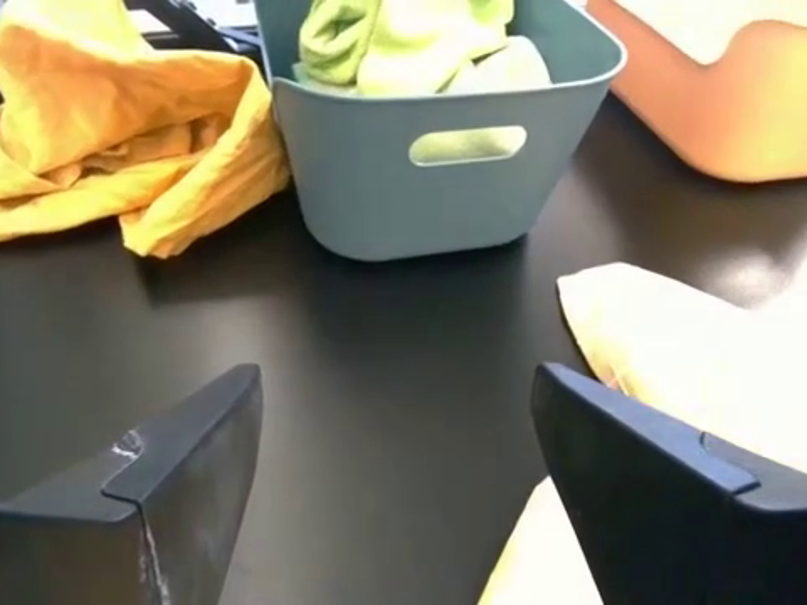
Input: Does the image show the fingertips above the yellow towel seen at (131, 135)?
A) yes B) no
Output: B) no
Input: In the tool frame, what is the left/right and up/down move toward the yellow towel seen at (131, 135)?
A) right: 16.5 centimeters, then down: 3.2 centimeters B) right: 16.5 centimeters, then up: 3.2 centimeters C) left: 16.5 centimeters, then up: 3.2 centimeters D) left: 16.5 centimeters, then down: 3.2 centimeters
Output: C) left: 16.5 centimeters, then up: 3.2 centimeters
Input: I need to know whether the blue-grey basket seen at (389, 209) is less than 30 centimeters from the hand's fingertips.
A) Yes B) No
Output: A) Yes
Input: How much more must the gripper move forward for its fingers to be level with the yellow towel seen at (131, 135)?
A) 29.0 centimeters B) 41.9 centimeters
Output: A) 29.0 centimeters
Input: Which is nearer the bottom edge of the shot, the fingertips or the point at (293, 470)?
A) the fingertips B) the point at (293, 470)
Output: B) the point at (293, 470)
